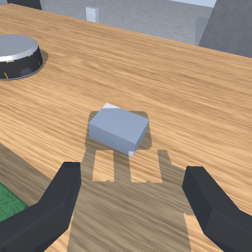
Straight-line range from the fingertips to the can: 8.9 in.
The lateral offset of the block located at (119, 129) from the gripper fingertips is 0.3 in to the left.
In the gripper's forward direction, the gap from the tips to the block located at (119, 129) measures 2.7 in.
